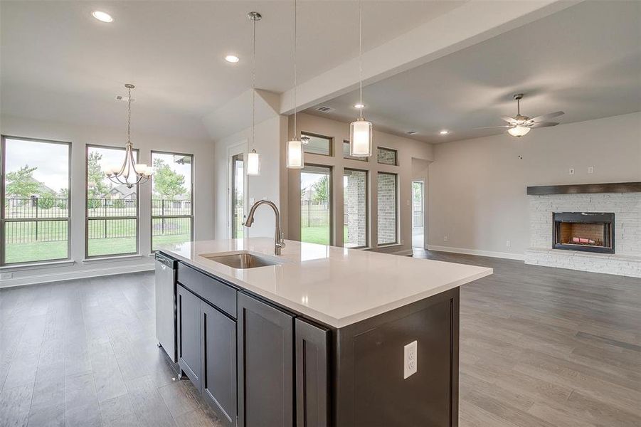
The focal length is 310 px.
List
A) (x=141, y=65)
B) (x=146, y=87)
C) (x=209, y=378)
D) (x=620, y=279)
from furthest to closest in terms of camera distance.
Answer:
(x=620, y=279)
(x=146, y=87)
(x=141, y=65)
(x=209, y=378)

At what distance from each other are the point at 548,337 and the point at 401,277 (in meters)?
2.41

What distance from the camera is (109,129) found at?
5594 millimetres

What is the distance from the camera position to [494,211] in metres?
7.48

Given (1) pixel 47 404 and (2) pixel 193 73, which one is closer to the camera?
(1) pixel 47 404

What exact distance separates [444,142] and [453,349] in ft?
25.2

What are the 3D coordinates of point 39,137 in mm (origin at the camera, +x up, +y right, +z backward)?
(1209, -4484, -5004)

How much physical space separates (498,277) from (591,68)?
10.7ft

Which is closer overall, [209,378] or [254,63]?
[209,378]

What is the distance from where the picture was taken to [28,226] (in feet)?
16.5

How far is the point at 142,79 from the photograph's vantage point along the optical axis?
4047 mm

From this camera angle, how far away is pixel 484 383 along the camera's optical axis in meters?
2.19

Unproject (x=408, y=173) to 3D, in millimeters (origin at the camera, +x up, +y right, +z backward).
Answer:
(980, 2151, -7648)

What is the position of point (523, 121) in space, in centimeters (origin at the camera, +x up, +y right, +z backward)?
(136, 300, -463)

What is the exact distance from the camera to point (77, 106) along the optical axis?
15.9ft

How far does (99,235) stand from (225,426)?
527 cm

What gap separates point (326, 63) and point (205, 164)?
3.94m

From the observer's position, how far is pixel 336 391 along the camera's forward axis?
3.28 feet

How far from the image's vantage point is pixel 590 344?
278cm

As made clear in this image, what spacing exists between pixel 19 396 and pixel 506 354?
11.6ft

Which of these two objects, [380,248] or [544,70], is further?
[380,248]

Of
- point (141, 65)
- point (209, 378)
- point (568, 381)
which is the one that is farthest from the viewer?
point (141, 65)

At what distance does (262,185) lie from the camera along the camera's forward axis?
17.1 feet
